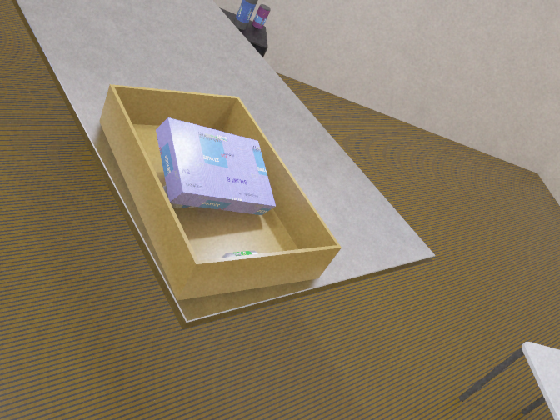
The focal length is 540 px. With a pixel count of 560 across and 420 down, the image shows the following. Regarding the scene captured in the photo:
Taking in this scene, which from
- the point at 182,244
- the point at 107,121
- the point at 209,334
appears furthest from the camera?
the point at 209,334

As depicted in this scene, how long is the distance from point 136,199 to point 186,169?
0.483 ft

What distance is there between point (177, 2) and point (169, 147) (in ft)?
4.008

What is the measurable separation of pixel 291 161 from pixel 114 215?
1.105 metres

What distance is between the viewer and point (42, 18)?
1.700 m

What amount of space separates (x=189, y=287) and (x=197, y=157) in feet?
1.089

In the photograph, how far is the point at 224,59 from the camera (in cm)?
204.9

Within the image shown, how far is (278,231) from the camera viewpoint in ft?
4.751

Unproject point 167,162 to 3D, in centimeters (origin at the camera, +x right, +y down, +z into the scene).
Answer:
(-26.3, -11.2, 126.7)

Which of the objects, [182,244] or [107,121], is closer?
[182,244]

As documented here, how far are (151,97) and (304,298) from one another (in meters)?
1.454

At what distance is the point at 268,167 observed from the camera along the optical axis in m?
1.516

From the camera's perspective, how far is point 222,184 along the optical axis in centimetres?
131.5

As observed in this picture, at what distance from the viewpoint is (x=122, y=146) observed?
1339 mm

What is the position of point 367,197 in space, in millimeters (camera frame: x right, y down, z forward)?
(281, -39, 1774)

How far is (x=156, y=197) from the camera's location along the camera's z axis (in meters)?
1.198

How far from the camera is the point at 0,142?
8.173 ft

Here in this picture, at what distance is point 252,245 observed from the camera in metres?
1.361

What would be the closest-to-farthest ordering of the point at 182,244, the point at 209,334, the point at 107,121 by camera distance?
the point at 182,244
the point at 107,121
the point at 209,334

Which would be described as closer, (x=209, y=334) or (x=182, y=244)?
(x=182, y=244)

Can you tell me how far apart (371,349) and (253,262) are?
1.591 meters

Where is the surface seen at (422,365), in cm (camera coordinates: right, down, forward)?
(68.5, 75.1, 266.1)
